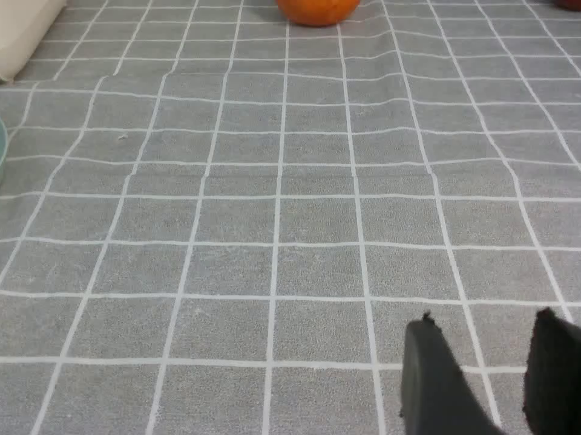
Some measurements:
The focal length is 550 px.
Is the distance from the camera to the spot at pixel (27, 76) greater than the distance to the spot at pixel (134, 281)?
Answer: yes
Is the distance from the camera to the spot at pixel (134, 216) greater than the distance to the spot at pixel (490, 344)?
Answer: yes
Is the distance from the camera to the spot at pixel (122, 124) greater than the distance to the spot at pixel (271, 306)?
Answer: yes
